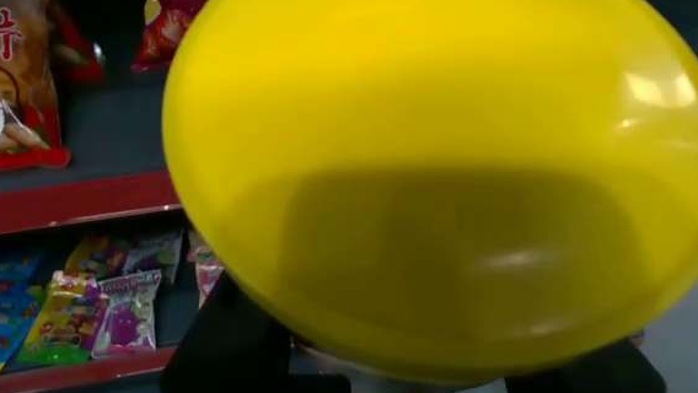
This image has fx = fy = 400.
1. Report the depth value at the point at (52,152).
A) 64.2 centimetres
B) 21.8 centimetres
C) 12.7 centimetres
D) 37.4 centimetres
D)
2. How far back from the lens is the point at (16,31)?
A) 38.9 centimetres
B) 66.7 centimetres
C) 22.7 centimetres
A)
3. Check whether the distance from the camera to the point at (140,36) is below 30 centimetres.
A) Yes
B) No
B)
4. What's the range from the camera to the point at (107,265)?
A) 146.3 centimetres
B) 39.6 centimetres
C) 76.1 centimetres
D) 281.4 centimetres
C)
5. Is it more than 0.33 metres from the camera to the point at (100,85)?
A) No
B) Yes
B)
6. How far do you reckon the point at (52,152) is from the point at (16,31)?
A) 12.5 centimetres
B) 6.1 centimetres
A)
